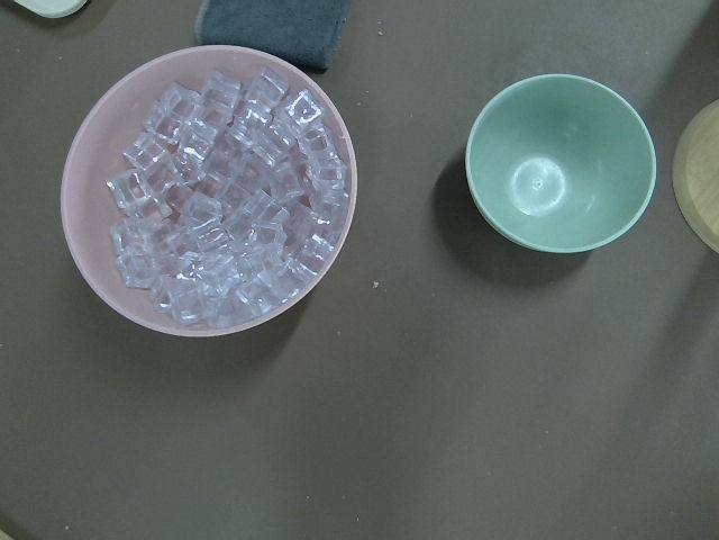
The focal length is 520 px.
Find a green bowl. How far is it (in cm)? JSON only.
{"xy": [560, 160], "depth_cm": 41.6}
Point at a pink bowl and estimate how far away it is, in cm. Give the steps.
Position in the image: (110, 126)
Edges: (102, 298), (316, 83)
Size in the image = √((316 − 102)² + (298 − 83)²) = 303 px
True size ≈ 19.8 cm
Depth = focal length × true size / size in the image = 520 × 19.8 / 303 = 34.0 cm
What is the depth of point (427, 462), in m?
0.397
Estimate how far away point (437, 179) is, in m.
0.432
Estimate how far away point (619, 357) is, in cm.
40.1
